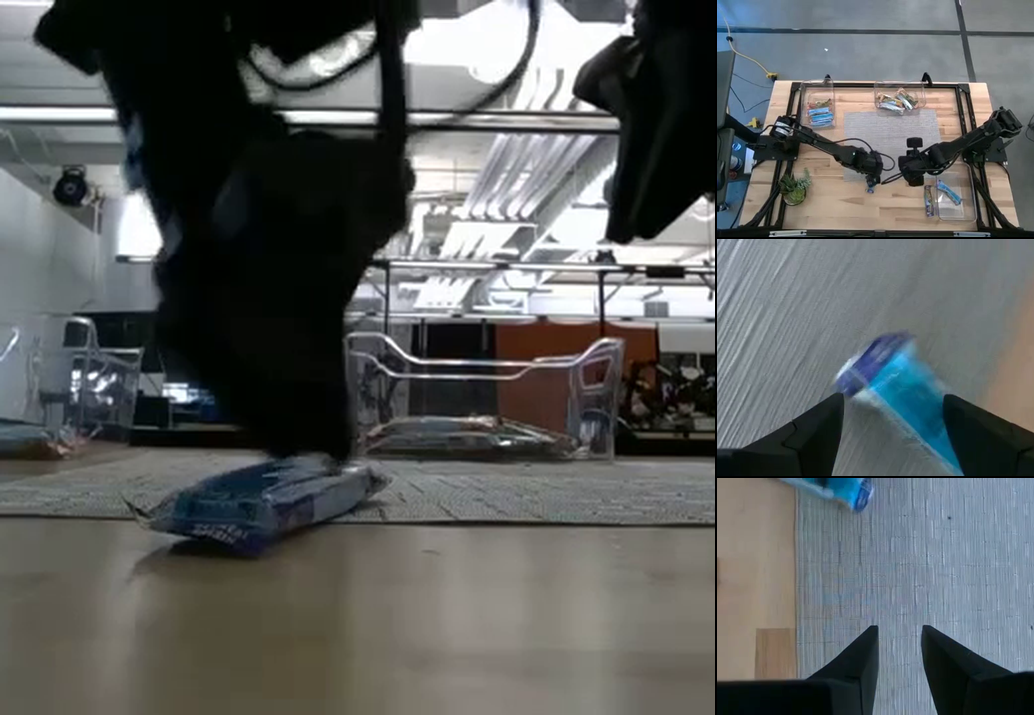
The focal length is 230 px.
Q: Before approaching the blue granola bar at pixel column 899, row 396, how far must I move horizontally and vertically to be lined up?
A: 0.1 cm to the right, 0.4 cm up.
